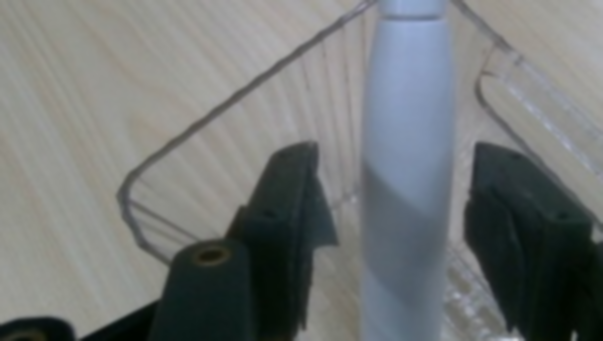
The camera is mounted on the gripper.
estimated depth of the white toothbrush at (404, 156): 8.7 cm
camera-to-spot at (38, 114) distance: 24.3 cm
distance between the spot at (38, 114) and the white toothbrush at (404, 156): 21.8 cm
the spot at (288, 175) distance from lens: 8.8 cm
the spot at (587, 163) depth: 20.5 cm
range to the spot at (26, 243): 22.1 cm
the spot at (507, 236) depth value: 7.9 cm
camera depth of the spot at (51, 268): 21.6 cm
